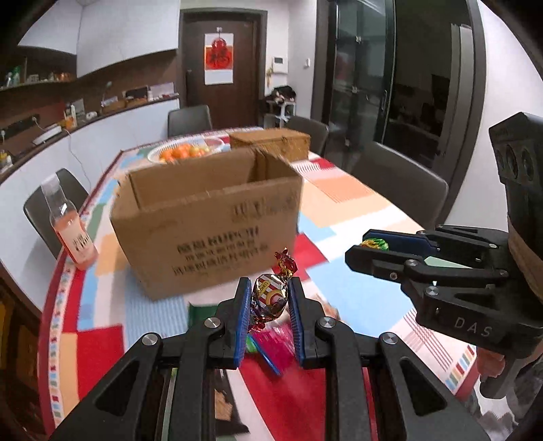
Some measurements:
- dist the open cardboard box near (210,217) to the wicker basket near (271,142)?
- 18.7 inches
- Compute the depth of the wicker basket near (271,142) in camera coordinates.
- 24.1 inches
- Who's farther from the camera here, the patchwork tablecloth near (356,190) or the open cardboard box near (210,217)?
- the patchwork tablecloth
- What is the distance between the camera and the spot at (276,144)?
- 24.6 inches
